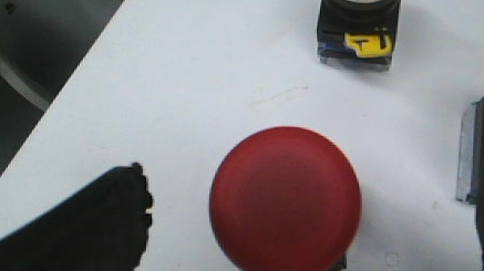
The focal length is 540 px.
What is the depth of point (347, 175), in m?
0.14
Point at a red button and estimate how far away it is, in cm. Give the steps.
Location: (286, 195)
Opposite edges: (209, 204), (360, 204)
Apparent size = 360 - 209 = 151 px
True size: about 3.8 cm
Distance = focal length * true size / apparent size = 540 * 3.8 / 151 = 13.6 cm
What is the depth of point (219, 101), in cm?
22.2
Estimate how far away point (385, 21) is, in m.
0.19
